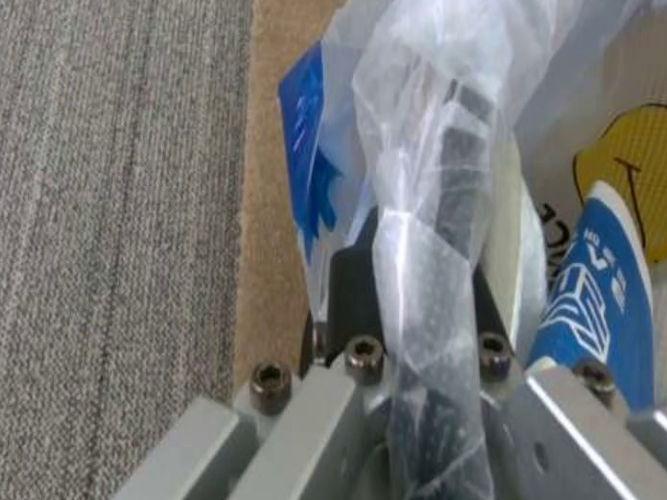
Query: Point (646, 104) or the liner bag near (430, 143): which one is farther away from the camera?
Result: Point (646, 104)
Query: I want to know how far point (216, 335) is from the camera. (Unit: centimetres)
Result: Approximately 38.8 centimetres
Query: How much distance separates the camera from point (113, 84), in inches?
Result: Approximately 17.2 inches
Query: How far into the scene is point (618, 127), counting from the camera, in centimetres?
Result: Approximately 19.8 centimetres
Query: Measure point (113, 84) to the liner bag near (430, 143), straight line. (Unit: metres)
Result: Approximately 0.409 metres
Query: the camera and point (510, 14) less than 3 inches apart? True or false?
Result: False
